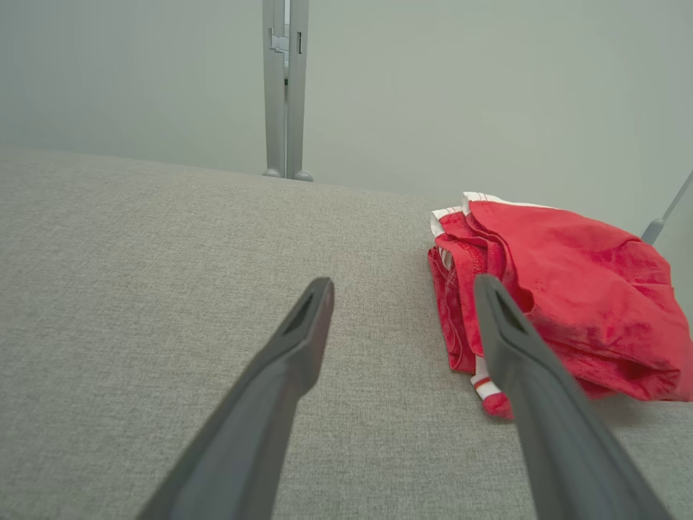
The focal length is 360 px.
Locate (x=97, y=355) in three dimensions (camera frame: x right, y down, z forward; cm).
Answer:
(-14.2, 5.5, 21.6)

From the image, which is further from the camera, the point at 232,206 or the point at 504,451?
the point at 232,206

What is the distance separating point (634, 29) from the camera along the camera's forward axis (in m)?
0.609

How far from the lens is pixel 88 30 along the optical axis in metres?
0.621

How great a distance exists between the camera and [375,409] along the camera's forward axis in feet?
0.668

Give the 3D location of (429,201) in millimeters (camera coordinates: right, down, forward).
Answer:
(107, -75, 451)

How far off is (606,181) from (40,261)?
1019mm

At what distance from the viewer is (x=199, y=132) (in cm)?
72.2

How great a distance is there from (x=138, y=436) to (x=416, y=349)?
0.162m

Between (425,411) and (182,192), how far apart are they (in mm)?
314

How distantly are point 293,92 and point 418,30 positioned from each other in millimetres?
253

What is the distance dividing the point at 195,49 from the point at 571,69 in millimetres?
709

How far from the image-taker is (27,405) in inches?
7.49

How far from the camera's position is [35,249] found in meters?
0.283

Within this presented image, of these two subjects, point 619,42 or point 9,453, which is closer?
point 9,453

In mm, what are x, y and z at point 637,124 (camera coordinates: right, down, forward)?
(652, -306, 714)

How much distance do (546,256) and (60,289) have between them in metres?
0.322

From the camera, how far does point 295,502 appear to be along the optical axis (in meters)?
0.167

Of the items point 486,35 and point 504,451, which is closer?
point 504,451

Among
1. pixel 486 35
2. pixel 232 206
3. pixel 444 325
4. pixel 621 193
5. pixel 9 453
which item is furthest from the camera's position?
pixel 621 193

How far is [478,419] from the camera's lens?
0.668 feet

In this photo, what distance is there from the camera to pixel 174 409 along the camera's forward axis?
197 mm

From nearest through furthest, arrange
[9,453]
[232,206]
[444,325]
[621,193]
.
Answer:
[9,453]
[444,325]
[232,206]
[621,193]
